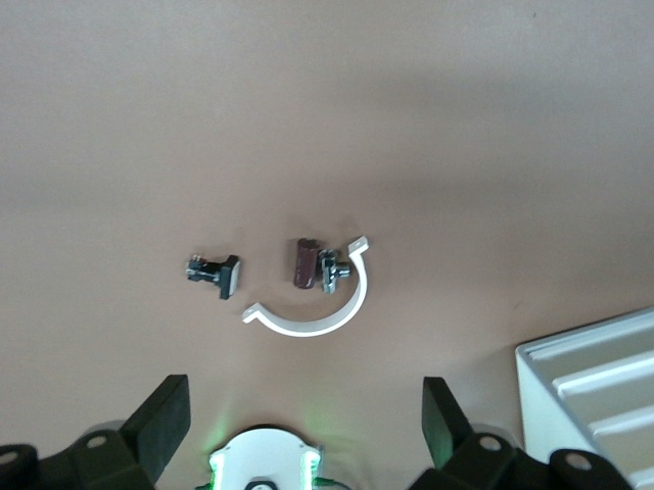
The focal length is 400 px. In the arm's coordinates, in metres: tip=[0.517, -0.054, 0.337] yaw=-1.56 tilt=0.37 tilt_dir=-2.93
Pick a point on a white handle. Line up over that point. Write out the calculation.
White handle: at (258, 311)
Spot straight below the gripper: (298, 178)
Offset right in the image: about -0.064 m
Offset up in the image: about -0.184 m
Image right, in the arm's axes = (cos(yaw), sin(yaw)) = (cos(-1.56), sin(-1.56)) = (0.011, -1.000)
Image up, in the arm's axes = (-sin(yaw), cos(yaw)) = (1.000, 0.011)
Move = offset right * image right + offset up * image up = -0.064 * (0.011, -1.000) + (-0.184) * (1.000, 0.011) = (-0.185, 0.062) m
Target = tip + move = (0.517, -0.054) + (-0.185, 0.062) = (0.332, 0.008) m
Distance to move = sqrt((-0.185)^2 + 0.062^2) = 0.195 m
Lined up to begin with (within 0.02 m)? 0.195 >= 0.02, so no
